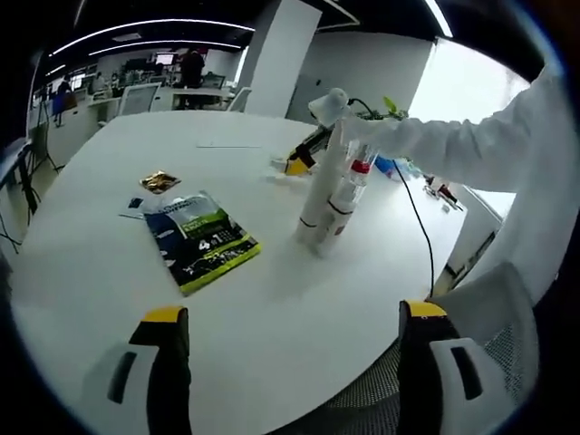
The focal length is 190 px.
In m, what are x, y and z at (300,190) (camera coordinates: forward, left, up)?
(0.411, -0.015, 0.056)

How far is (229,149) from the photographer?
0.487 meters

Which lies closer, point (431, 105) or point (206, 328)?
point (206, 328)

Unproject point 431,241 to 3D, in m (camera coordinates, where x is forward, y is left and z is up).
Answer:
(0.431, -0.387, -0.069)

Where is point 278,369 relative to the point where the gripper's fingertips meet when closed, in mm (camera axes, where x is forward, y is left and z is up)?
(13, 11, -93)

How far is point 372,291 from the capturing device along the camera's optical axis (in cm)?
24.5

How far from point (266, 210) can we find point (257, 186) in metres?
0.079

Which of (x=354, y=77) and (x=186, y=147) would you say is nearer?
(x=186, y=147)

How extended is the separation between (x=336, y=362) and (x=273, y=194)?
0.302m

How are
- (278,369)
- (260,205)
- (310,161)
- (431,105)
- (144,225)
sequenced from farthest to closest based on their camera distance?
(431,105), (310,161), (260,205), (144,225), (278,369)

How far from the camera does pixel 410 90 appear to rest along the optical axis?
1.764m

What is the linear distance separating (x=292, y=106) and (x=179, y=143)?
3.844 metres

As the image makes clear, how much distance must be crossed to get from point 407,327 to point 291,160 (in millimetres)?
366

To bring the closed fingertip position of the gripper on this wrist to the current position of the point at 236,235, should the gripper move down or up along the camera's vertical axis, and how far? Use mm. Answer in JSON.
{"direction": "up", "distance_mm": 25}

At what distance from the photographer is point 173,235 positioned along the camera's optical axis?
21.6 cm

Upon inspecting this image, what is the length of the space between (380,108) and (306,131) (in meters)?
2.029

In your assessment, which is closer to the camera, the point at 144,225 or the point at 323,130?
the point at 144,225

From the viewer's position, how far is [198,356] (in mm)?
124

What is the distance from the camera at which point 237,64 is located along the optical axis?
164.88 inches

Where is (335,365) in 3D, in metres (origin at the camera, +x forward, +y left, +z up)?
(0.151, -0.044, -0.154)

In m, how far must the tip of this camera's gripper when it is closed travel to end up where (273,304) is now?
0.085

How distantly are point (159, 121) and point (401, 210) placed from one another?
3.130ft

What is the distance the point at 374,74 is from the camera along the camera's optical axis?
2.097 metres

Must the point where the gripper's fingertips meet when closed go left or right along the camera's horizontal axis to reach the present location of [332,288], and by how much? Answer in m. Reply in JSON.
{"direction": "right", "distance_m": 0.053}

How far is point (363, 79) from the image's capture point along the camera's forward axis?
7.431 ft

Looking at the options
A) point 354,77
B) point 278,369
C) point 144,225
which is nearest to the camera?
point 278,369

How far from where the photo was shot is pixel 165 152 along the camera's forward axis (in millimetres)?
384
